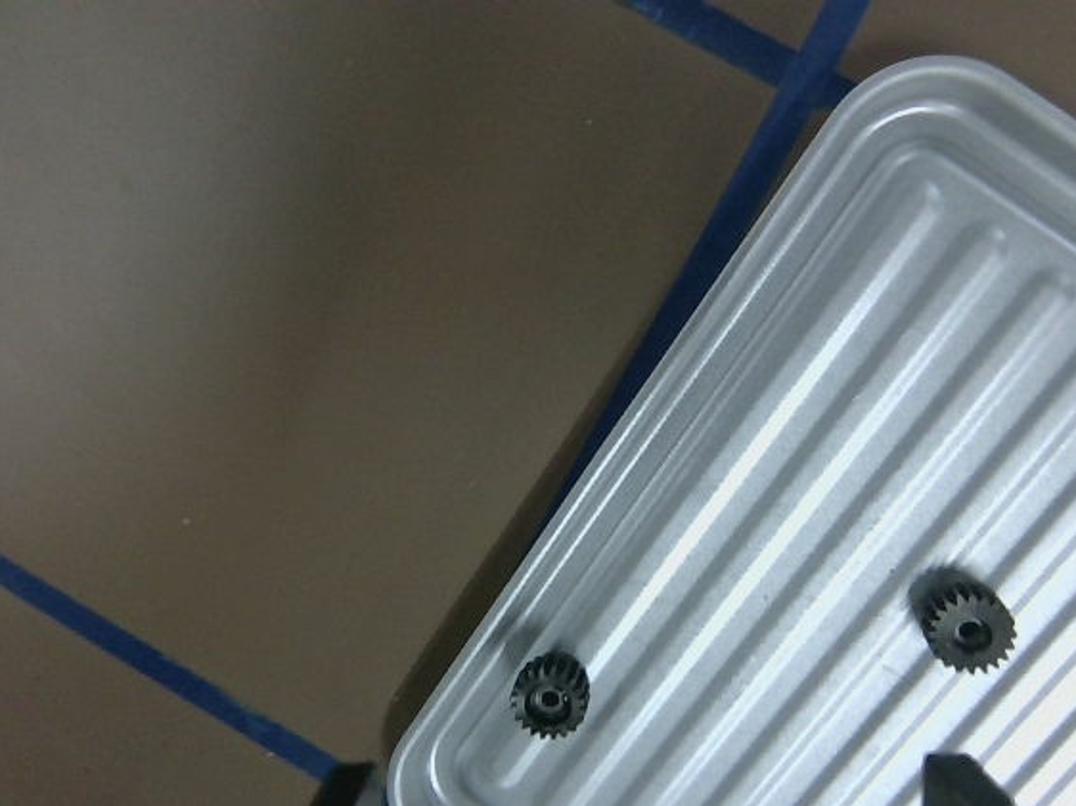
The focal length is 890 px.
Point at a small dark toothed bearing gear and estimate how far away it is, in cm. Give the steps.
Location: (552, 684)
Edges: (550, 653), (550, 738)
Size in the image = 738 - 653 = 85 px
Real size ≈ 2.3 cm
Depth = focal length · real size / size in the image = 890 · 2.3 / 85 = 24.1 cm
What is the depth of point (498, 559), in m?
0.258
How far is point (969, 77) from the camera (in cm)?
20.7
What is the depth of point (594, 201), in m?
0.236
